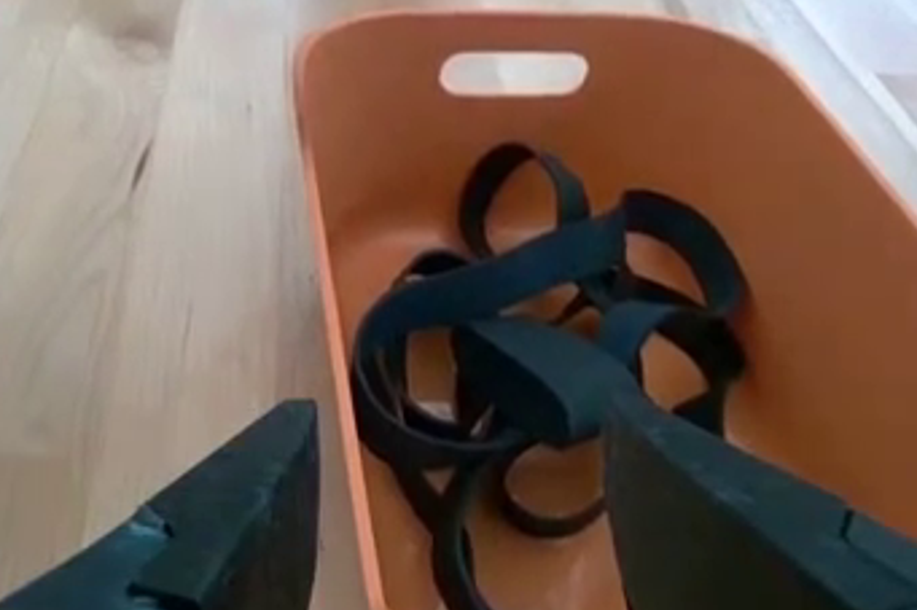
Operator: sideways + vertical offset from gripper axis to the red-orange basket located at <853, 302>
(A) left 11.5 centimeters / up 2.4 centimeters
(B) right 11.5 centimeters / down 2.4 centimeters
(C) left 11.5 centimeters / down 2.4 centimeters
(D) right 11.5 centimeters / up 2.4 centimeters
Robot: (B) right 11.5 centimeters / down 2.4 centimeters
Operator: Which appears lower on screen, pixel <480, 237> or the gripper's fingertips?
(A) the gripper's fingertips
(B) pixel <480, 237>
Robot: (A) the gripper's fingertips
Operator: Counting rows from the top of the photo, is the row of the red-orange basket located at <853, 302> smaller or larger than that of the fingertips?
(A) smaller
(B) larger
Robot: (A) smaller
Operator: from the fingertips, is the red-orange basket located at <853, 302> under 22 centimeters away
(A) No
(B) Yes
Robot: (B) Yes
